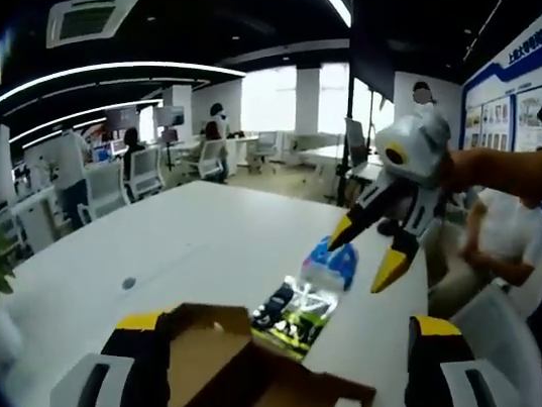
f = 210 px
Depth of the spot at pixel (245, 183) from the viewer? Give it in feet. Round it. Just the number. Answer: 12
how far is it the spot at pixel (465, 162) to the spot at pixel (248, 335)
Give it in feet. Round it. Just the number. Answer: 1
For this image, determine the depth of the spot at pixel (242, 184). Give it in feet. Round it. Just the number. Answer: 12
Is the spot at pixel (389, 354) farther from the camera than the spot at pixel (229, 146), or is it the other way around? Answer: spot at pixel (229, 146)
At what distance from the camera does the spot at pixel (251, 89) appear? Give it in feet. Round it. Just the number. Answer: 16
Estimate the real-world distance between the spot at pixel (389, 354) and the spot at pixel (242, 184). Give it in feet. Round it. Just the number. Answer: 12
